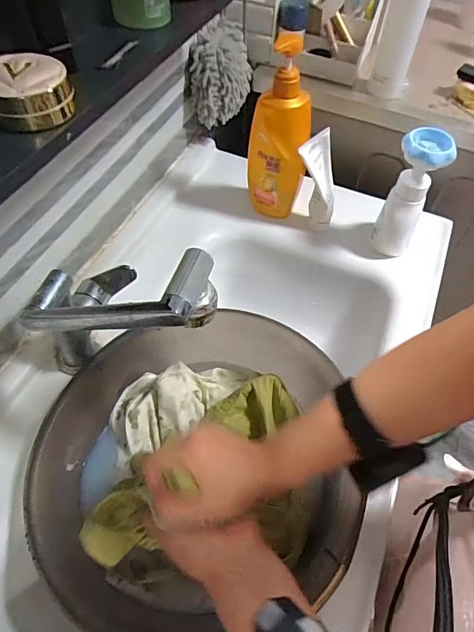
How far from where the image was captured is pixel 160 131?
0.71 metres

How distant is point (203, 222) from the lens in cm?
74.4

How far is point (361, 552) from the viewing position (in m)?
0.45

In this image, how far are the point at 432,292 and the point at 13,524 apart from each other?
69.2 centimetres

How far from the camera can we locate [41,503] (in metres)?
0.43

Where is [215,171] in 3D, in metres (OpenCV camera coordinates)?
(-0.039, -0.273, 0.823)

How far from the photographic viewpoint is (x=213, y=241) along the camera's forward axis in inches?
29.17

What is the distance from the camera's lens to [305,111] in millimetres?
623

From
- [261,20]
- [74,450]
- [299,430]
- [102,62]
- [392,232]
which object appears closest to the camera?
[299,430]

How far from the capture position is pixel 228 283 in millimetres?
791

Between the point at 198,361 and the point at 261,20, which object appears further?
the point at 261,20

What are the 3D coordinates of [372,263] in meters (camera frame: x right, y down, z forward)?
(0.231, -0.087, 0.708)

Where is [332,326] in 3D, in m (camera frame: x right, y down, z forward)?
(0.176, 0.020, 0.760)

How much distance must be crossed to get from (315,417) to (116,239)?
0.45 metres

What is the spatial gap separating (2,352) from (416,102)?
782 millimetres

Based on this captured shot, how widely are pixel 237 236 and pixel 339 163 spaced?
0.935 ft

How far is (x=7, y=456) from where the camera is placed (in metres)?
0.49

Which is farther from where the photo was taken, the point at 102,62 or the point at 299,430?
the point at 102,62

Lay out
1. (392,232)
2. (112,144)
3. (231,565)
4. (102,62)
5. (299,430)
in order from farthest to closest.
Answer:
(392,232) → (112,144) → (102,62) → (299,430) → (231,565)

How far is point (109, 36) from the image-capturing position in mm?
475

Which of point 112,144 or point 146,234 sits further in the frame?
point 146,234

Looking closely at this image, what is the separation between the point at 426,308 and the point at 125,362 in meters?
0.50

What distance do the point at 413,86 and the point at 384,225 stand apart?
0.31m
